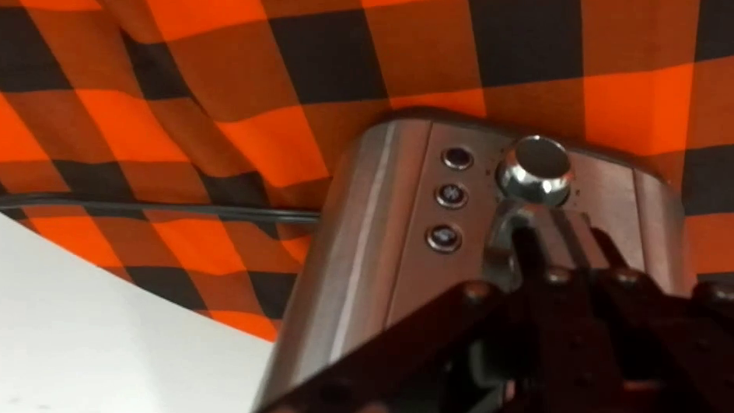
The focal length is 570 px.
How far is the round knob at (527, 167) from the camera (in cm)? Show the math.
Actual size ≈ 2.2 cm
Opposite edges: (503, 163), (570, 176)
Size in the image = √((570 - 503)² + (176 - 163)²) = 68 px
Depth = focal length · actual size / size in the image = 570 · 2.2 / 68 = 18.4 cm
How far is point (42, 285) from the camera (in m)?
0.38
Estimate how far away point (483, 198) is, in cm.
19.3
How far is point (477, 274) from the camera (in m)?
0.18
